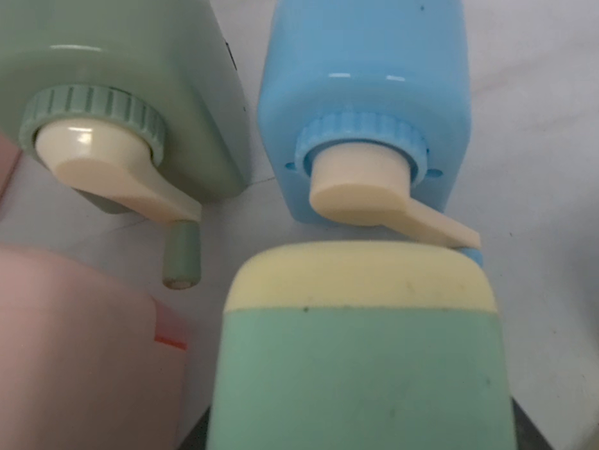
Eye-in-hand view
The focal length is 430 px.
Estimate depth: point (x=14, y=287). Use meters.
0.089 m

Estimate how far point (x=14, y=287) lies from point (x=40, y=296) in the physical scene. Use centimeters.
0.5 cm

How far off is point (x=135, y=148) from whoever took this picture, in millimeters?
114 mm

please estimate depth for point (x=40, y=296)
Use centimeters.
9.0 cm

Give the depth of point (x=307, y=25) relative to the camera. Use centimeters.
9.7 cm

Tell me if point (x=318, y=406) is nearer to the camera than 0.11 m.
Yes

